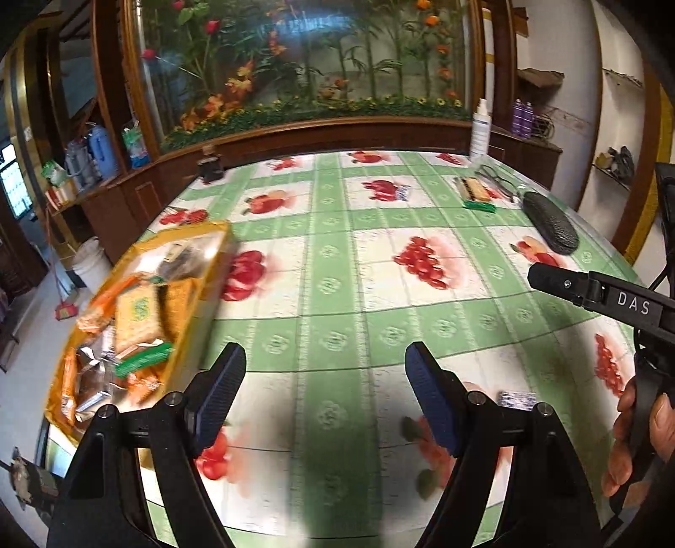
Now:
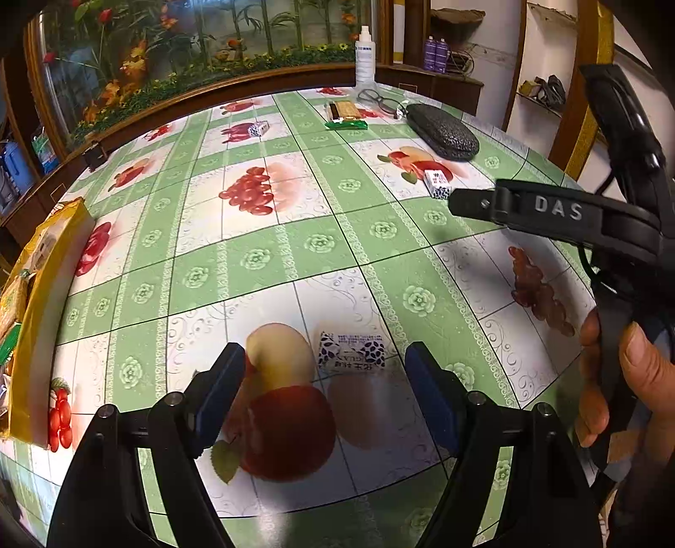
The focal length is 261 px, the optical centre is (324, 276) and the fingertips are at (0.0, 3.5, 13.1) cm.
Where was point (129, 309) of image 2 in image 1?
[318, 353]
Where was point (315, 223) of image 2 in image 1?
[482, 304]
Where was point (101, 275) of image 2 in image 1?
[265, 308]
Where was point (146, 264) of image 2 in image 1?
[332, 312]
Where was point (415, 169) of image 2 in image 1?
[536, 261]
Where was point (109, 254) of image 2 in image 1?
[272, 289]
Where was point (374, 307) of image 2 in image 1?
[524, 375]
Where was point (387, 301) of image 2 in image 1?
[531, 373]
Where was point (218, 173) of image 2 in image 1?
[383, 234]
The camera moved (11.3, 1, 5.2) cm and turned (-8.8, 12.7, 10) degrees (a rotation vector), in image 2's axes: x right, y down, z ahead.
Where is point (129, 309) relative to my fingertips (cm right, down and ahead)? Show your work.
In image 1: (318, 353)
Lens distortion: too large to triangulate
Depth: about 16.4 cm
Right of the camera: about -15.6 cm
Down from the camera: about 2.6 cm
From the fingertips = (right, down, depth) - fingertips = (-15.6, 2.6, 16.4) - (0.0, 3.5, 13.1) = (-15.6, -0.9, 3.3) cm
Would closing now pinch that exact spot? no
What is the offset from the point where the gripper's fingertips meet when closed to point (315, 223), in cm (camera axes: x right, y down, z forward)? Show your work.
In image 1: (482, 304)
Lens distortion: too large to triangulate
Depth: about 20.8 cm
Right of the camera = (x - centre x) * depth / focal length = (315 - 324) * 20.8 / 261 = -0.7 cm
Down from the camera = (y - centre y) * depth / focal length = (223 - 276) * 20.8 / 261 = -4.2 cm
From the fingertips = (right, down, depth) - fingertips = (-0.7, -4.2, 20.8) - (0.0, 3.5, 13.1) = (-0.7, -7.7, 7.7) cm
Would closing now pinch that exact spot? no
